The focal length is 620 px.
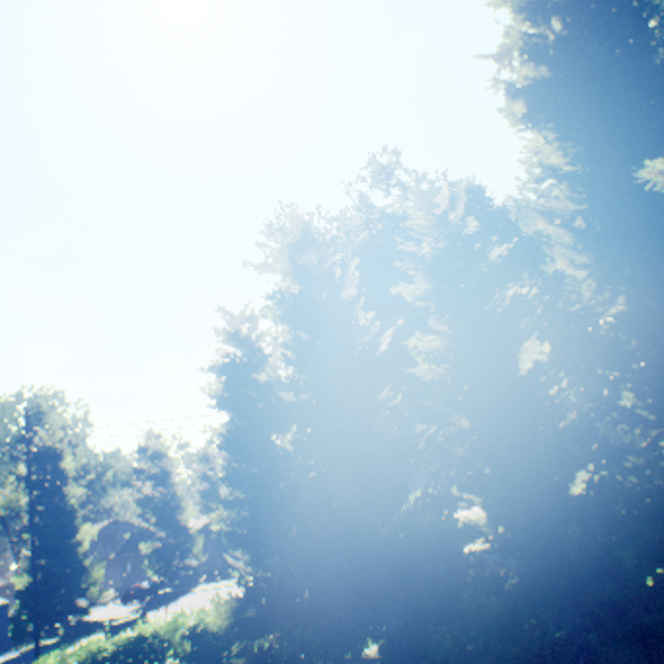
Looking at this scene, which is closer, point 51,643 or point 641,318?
point 641,318

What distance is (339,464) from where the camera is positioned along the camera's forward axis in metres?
17.8

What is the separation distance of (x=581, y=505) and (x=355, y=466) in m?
6.46

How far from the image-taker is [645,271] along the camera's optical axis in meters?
12.1

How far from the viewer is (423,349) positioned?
16.8 meters

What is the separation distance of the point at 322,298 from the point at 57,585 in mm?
43069

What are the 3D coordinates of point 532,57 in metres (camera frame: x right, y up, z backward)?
(4.81, 6.59, -14.01)

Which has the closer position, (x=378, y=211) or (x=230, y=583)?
(x=378, y=211)

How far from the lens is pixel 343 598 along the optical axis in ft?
56.1

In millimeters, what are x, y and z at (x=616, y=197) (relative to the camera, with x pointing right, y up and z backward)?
(5759, 2787, -12381)

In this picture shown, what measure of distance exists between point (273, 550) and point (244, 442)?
3383 millimetres

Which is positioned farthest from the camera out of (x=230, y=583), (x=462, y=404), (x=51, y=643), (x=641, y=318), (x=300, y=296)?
(x=230, y=583)

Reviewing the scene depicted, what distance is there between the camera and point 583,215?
13254 mm

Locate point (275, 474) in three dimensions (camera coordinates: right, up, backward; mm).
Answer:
(-1937, -4611, -22497)

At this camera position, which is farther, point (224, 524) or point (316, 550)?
point (224, 524)

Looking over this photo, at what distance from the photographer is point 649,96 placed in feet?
42.9

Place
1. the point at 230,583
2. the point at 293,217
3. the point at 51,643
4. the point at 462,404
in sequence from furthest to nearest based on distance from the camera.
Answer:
the point at 230,583
the point at 51,643
the point at 293,217
the point at 462,404

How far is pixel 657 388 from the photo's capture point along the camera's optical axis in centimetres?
1279

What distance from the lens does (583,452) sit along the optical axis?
14.8 meters

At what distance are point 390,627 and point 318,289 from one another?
390 inches

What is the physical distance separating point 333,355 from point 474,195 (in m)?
21.4

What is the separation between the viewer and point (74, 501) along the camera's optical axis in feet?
178

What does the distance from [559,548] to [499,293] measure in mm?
6166
